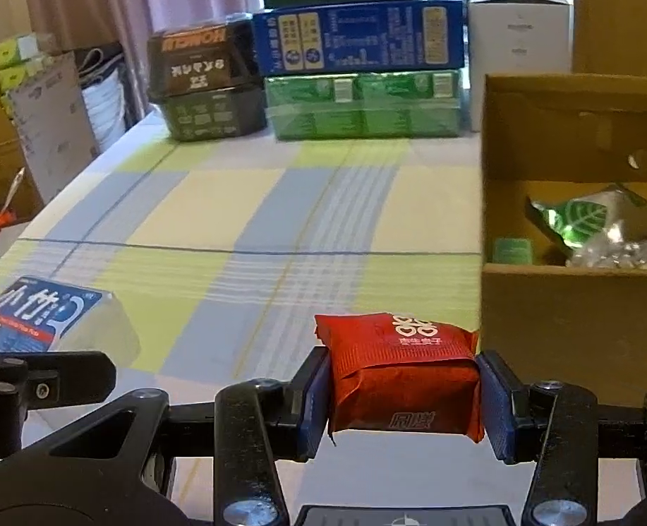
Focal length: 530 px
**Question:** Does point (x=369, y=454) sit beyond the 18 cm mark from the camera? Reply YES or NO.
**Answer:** YES

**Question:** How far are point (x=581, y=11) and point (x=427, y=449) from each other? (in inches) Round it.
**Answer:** 28 in

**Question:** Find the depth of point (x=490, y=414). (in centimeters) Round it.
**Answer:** 11 cm

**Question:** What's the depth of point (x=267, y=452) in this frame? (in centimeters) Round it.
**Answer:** 8 cm

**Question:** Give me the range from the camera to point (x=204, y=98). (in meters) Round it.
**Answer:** 0.72 m

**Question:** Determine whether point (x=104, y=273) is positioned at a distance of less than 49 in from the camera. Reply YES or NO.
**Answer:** YES

